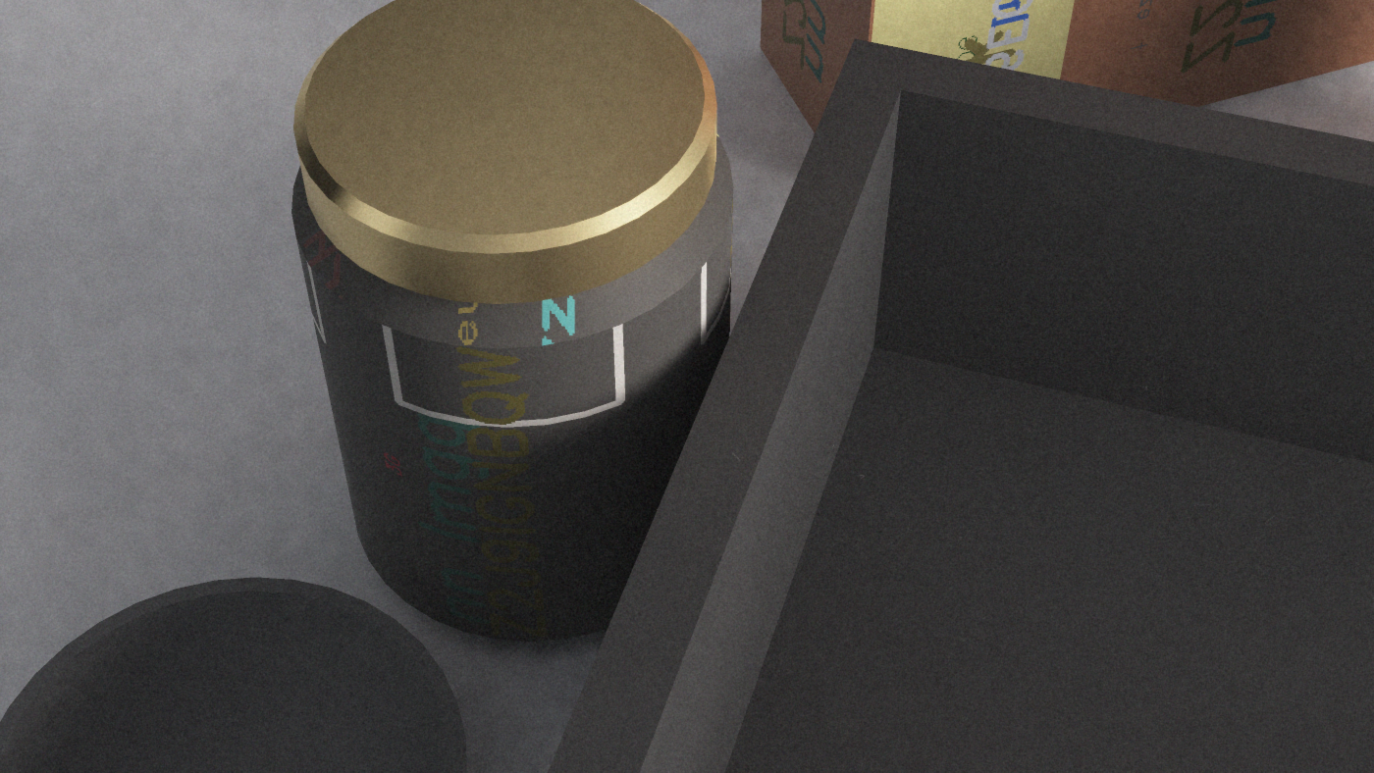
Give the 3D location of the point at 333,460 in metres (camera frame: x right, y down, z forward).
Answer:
(-0.074, 0.015, 0.406)

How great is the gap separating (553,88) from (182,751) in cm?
13.9

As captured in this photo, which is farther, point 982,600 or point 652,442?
point 982,600

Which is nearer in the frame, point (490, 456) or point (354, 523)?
point (490, 456)

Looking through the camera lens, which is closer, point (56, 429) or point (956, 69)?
point (956, 69)

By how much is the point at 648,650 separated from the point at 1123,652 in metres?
0.124

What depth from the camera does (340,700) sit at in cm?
35.5

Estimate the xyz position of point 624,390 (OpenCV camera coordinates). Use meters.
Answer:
(-0.010, 0.001, 0.323)

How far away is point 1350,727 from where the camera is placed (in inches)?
14.18

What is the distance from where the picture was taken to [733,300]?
17.19 inches

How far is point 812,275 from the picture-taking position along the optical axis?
0.337m

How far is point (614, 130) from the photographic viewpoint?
1.023 feet

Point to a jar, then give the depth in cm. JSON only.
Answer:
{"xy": [512, 293], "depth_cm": 30.3}

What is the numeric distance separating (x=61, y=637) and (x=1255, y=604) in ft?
0.758

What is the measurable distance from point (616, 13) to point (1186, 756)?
16.8 cm

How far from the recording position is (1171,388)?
404 millimetres

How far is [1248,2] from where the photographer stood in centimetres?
45.9

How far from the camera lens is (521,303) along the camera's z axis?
30.7 centimetres
